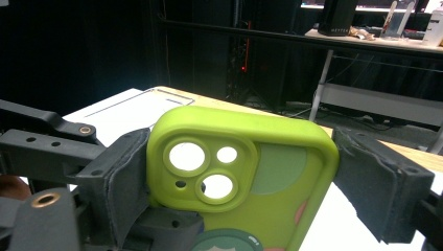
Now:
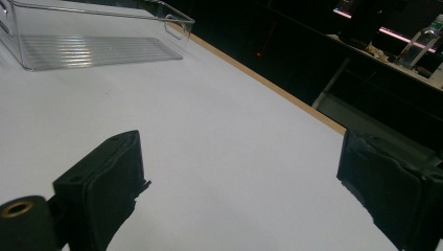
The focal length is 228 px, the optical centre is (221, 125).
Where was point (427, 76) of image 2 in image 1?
[420, 38]
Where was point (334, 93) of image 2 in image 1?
[330, 80]
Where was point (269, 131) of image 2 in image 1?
hidden
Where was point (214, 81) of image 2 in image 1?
hidden
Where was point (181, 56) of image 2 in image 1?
hidden
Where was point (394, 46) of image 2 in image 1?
[375, 19]
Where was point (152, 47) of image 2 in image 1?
hidden
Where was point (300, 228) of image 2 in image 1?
out of view
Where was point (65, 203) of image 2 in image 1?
on the gripper
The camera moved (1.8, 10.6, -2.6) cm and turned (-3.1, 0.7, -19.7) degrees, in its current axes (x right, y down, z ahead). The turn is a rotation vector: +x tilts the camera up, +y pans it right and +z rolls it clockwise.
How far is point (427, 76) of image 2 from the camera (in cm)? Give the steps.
Same point in image 1: (420, 38)
Lens distortion: small
Without the rotation = (420, 38) rotated by (3.1, -0.7, 19.7) degrees = (438, 98)
Disparity in y = 98 - 76 = 22 px
Pixels from centre = 98 - 125 = -27 px
Depth = (focal length * move down - pixels from centre * move ahead) / disparity = (228 * 10.6 - (-27) * (-2.6)) / 22 = (2416.8 - 70.2) / 22 = 2346.6 / 22 = 106.7 cm
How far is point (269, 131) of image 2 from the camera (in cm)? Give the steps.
Same point in image 1: hidden, so can't triangulate
Depth by eye ≈ 34.1 cm
